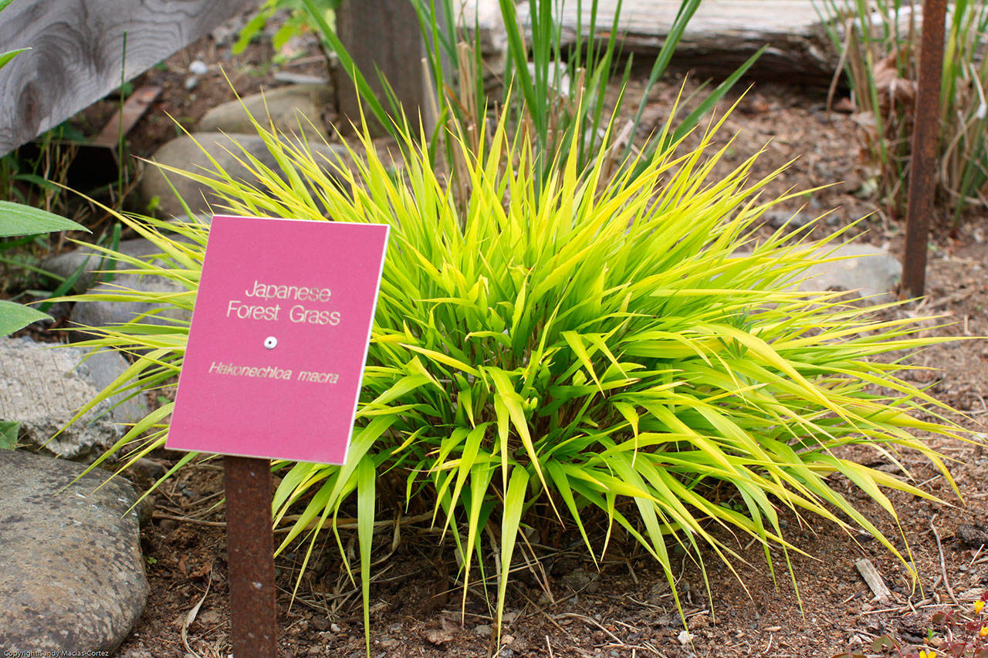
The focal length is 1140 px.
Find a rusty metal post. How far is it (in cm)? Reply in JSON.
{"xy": [251, 556], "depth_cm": 64.1}
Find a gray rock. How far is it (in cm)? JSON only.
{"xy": [201, 162], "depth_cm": 140.8}
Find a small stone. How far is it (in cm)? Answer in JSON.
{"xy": [272, 111], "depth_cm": 160.0}
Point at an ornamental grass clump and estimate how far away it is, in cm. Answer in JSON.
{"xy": [567, 354], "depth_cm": 78.0}
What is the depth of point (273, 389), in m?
0.613
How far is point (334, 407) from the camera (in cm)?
60.4
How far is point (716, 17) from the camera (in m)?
1.773
